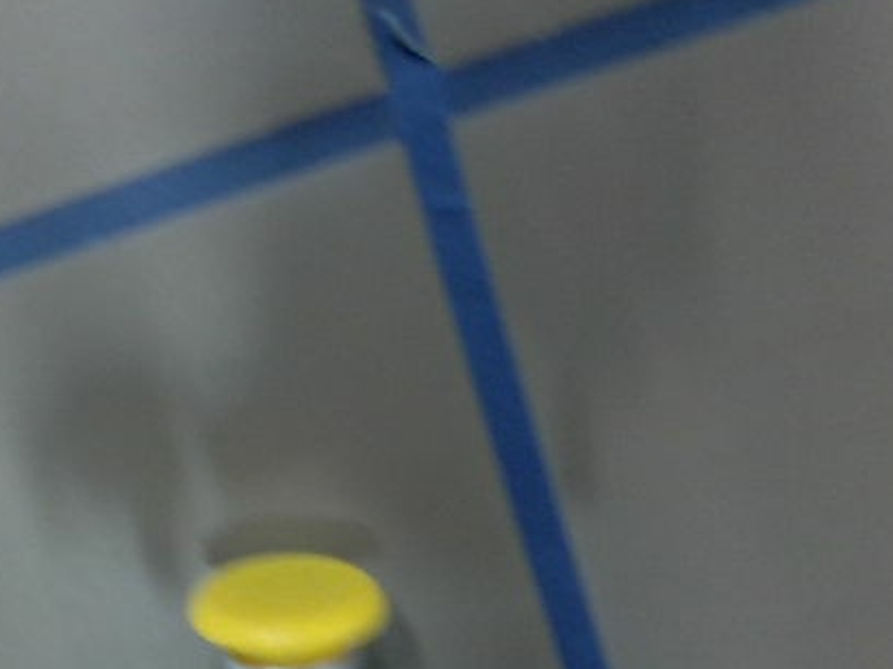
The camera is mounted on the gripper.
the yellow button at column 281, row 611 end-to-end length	40 millimetres
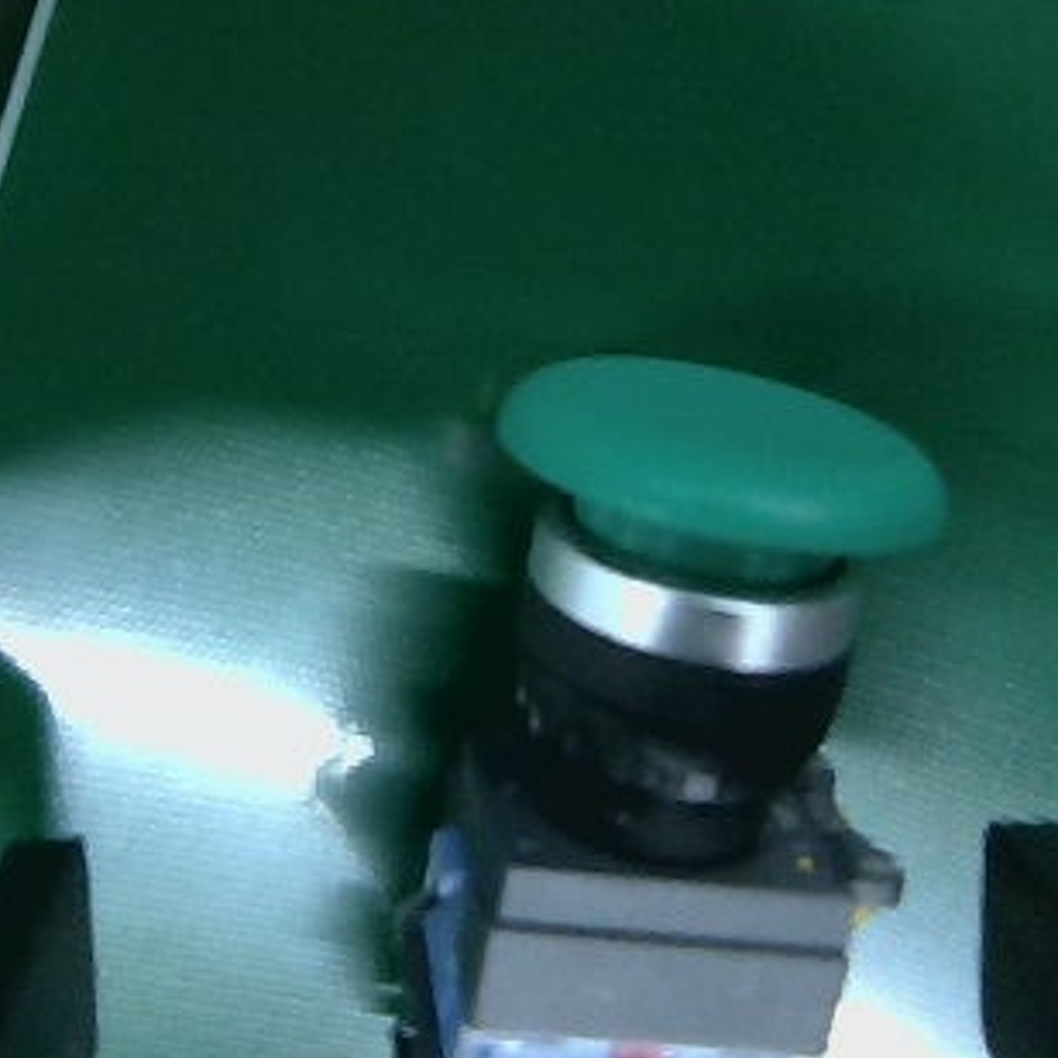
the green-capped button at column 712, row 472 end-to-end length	43 millimetres
